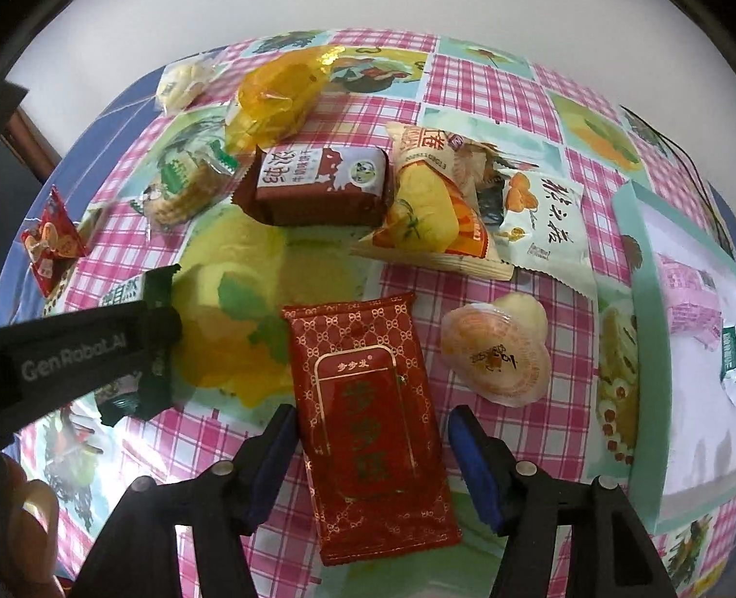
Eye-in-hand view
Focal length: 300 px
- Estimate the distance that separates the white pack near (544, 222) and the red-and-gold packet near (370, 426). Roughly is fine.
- 13 cm.
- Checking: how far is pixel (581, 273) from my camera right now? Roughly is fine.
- 13 cm.
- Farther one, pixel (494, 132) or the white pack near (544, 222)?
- Pixel (494, 132).
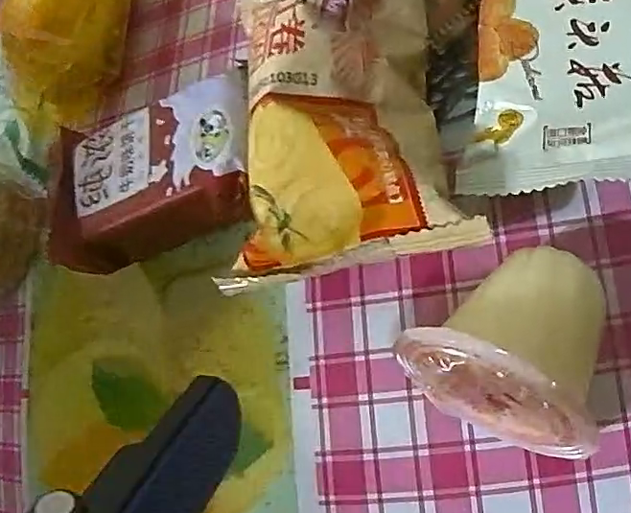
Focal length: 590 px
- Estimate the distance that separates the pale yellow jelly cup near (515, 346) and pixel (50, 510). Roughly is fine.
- 9 cm.
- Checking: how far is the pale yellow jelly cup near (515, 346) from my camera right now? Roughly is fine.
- 10 cm.
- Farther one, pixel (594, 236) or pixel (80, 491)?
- Pixel (80, 491).
